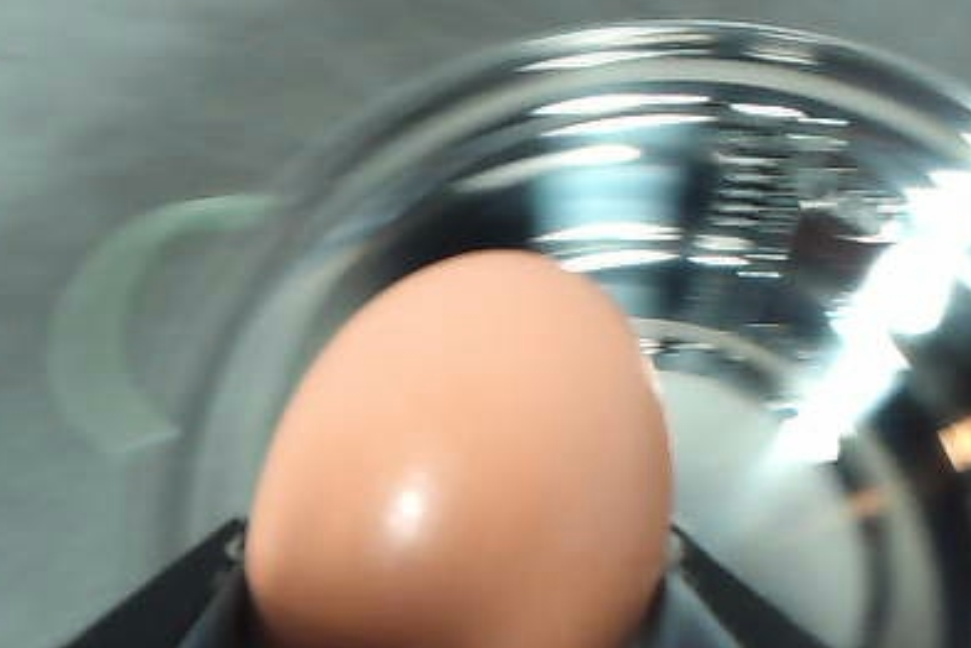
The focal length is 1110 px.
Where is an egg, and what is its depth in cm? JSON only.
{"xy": [455, 542], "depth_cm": 9.8}
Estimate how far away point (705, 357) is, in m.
0.354
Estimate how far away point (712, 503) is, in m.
0.346
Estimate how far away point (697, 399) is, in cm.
35.9
